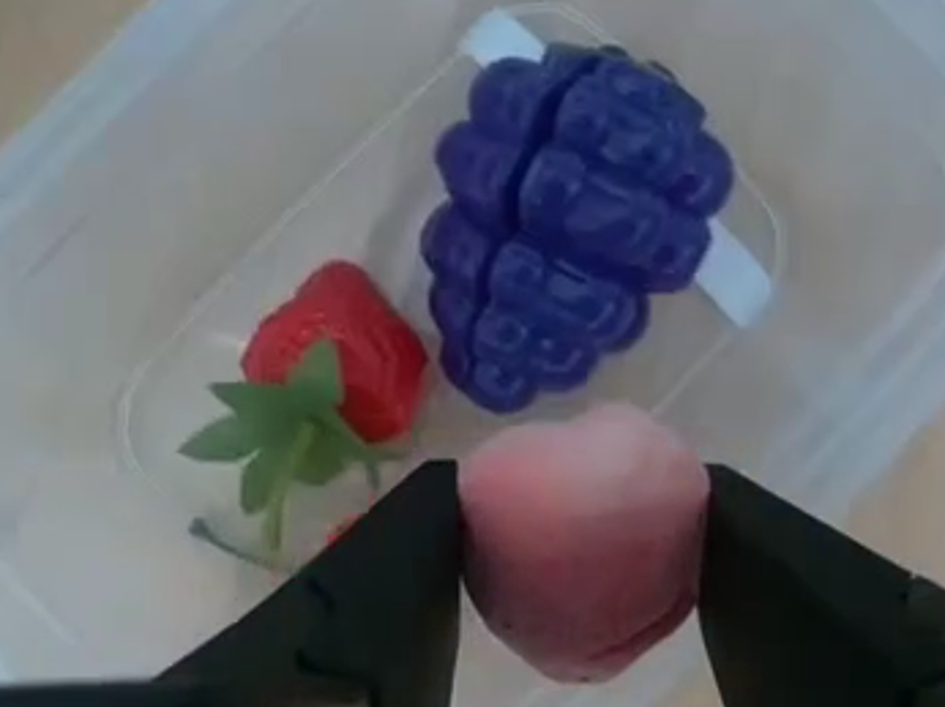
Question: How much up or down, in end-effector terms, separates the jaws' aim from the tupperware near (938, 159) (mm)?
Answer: Jog 32 mm up.

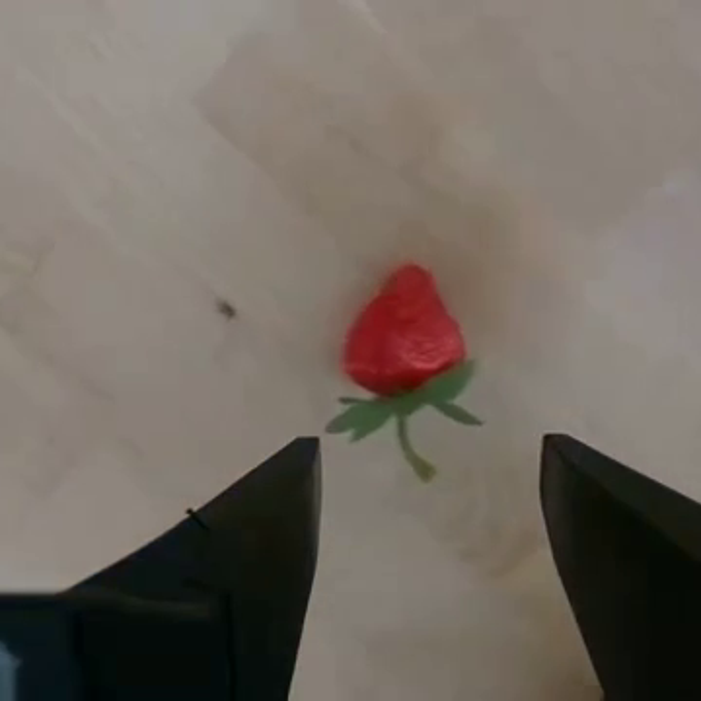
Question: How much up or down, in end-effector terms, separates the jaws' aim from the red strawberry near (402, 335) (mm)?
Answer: Jog 3 mm up.

